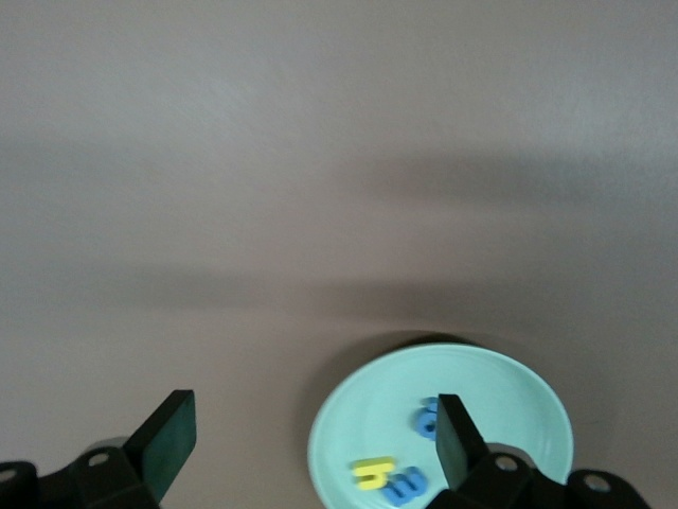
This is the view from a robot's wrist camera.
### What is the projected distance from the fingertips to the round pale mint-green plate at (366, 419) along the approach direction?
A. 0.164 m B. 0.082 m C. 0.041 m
A.

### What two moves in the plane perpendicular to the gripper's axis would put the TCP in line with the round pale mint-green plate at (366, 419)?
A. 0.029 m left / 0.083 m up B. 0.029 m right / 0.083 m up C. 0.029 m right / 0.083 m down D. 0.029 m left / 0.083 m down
C.

